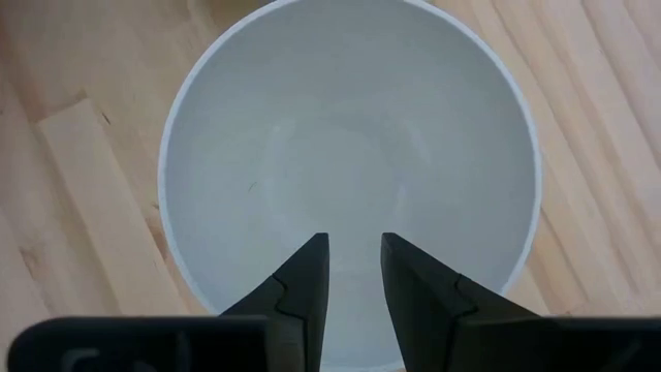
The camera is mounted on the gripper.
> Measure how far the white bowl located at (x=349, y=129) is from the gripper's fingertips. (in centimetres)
13.5 cm.
